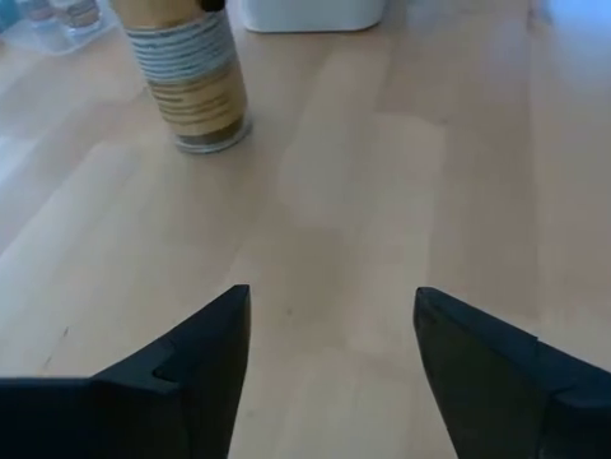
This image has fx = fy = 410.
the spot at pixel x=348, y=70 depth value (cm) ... 31
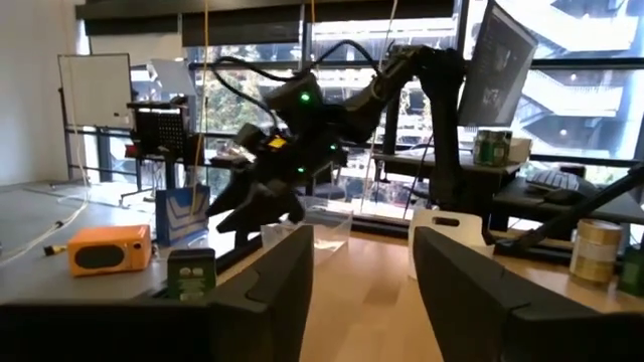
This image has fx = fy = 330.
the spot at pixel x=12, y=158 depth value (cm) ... 408
